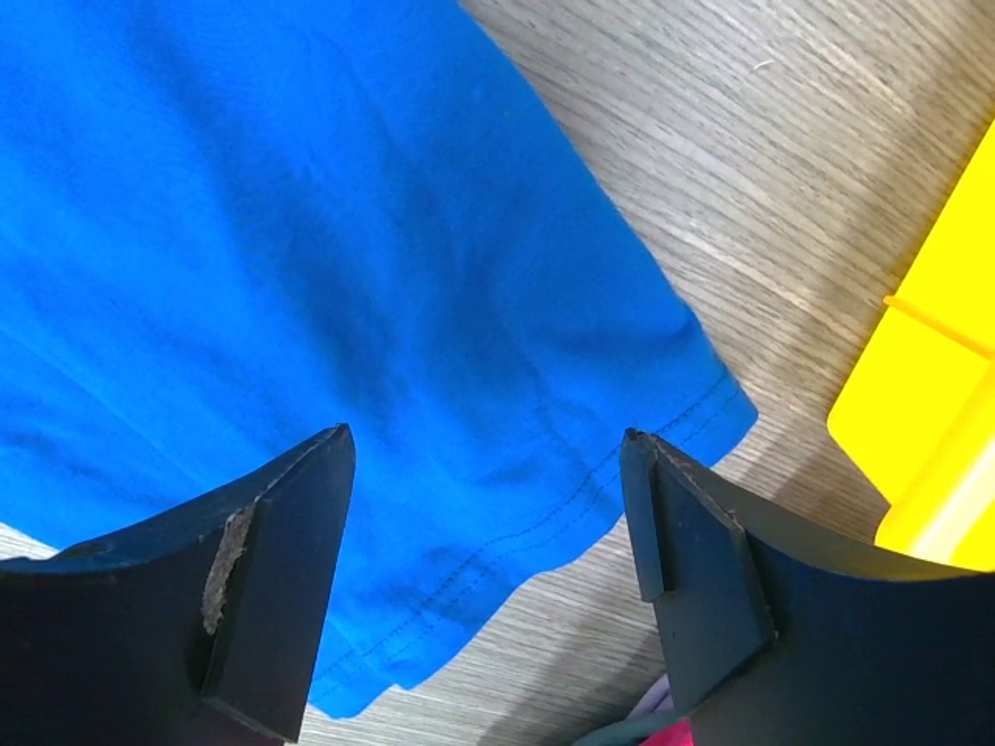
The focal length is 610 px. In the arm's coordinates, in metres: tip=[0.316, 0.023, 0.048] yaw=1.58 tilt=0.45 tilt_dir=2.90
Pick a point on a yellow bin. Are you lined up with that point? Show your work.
Yellow bin: pixel (913, 412)
Spot straight below the gripper: (480, 401)
Offset right in the picture ≈ 0.113 m
Offset up in the picture ≈ 0.003 m
Picture right, in the arm's axes = (cos(yaw), sin(yaw)) = (cos(1.58), sin(1.58)) = (-0.009, 1.000)
Picture up, in the arm's axes = (-sin(yaw), cos(yaw)) = (-1.000, -0.009)
Move = offset right · picture right + offset up · picture up = 0.113 · (-0.009, 1.000) + 0.003 · (-1.000, -0.009) = (-0.004, 0.113) m
Target = tip + move = (0.316, 0.023) + (-0.004, 0.113) = (0.312, 0.136) m
Distance to move = √((-0.004)² + 0.113²) = 0.113 m
Lined up (within 0.02 m)? 0.113 ≥ 0.02, so no
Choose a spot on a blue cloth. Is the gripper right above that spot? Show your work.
Blue cloth: pixel (291, 218)
Spot straight below the gripper: (480, 401)
Offset right in the picture ≈ -0.046 m
Offset up in the picture ≈ 0.050 m
Picture right, in the arm's axes = (cos(yaw), sin(yaw)) = (cos(1.58), sin(1.58)) = (-0.009, 1.000)
Picture up, in the arm's axes = (-sin(yaw), cos(yaw)) = (-1.000, -0.009)
Move = offset right · picture right + offset up · picture up = -0.046 · (-0.009, 1.000) + 0.050 · (-1.000, -0.009) = (-0.050, -0.046) m
Target = tip + move = (0.316, 0.023) + (-0.050, -0.046) = (0.266, -0.023) m
Distance to move = √((-0.050)² + (-0.046)²) = 0.068 m
Lined up (within 0.02 m)? 0.068 ≥ 0.02, so no
